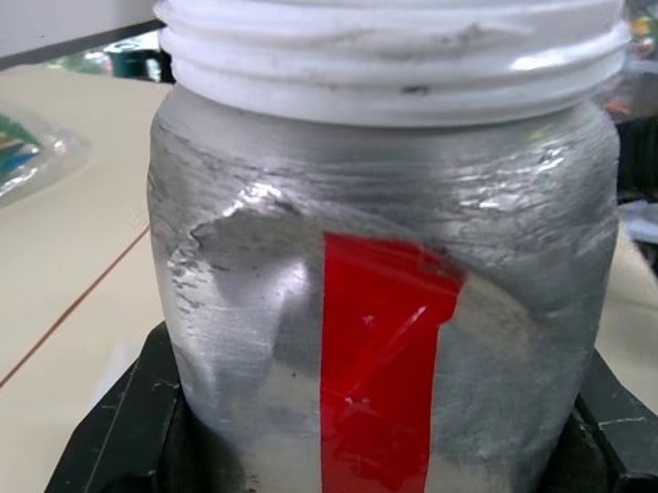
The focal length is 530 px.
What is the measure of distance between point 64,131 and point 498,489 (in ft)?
1.517

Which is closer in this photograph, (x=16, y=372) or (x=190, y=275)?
(x=190, y=275)

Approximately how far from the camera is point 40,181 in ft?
1.286

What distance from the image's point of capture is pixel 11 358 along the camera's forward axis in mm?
256

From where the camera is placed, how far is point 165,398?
6.2 centimetres

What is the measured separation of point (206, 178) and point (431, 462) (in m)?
0.040

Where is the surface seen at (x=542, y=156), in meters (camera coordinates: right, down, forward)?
(0.022, -0.009, 0.056)

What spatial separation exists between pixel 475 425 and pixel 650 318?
0.345 m

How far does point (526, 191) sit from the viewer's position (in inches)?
2.19

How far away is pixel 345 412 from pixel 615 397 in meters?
0.035

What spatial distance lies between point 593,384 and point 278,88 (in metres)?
0.052

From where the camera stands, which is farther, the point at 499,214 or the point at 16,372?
the point at 16,372

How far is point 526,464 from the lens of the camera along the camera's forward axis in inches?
2.47

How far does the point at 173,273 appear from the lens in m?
0.057

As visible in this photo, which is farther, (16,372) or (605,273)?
(16,372)

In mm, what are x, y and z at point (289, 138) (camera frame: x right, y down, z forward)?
(-4, -11, 53)

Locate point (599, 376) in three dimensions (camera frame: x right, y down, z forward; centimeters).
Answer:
(3.4, 1.7, 6.8)

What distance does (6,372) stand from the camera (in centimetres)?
24.8

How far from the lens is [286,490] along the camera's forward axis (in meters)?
0.061

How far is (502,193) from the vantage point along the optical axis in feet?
0.180
